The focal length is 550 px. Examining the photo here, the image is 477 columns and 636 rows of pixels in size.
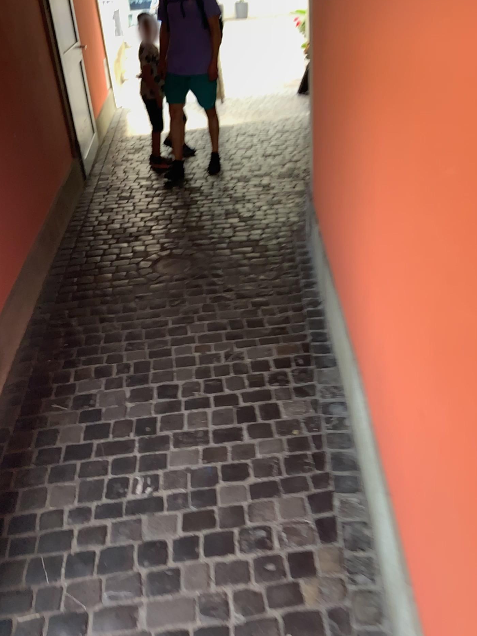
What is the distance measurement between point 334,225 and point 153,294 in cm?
111

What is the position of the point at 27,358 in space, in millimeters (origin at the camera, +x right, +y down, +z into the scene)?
(-973, 186, 2527)

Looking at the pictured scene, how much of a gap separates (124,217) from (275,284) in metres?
1.56

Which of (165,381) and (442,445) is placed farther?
(165,381)

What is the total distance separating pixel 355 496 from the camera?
176 centimetres

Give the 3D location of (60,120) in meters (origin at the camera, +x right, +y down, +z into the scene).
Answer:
(-1.38, -1.53, 4.22)

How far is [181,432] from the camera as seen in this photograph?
206cm

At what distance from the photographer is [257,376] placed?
7.62ft

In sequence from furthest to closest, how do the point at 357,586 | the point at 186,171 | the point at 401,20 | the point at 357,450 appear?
the point at 186,171 → the point at 357,450 → the point at 357,586 → the point at 401,20

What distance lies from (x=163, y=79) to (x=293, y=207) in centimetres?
170

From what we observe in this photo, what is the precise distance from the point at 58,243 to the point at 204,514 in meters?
2.41

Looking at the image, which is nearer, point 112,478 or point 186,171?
point 112,478

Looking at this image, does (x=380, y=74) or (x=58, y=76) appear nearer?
(x=380, y=74)

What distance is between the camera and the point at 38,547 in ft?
5.46

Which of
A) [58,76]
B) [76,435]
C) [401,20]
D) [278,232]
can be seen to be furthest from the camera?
[58,76]

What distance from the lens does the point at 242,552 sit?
63.3 inches

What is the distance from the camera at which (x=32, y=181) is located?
10.5 feet

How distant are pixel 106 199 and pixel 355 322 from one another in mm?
3032

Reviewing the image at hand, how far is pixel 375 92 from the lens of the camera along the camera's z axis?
1416 millimetres

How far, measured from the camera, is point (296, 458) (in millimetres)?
1917

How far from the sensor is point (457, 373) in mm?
853

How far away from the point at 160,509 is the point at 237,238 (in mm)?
2167

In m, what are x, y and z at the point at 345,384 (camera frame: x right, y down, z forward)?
(0.42, 0.26, 2.15)
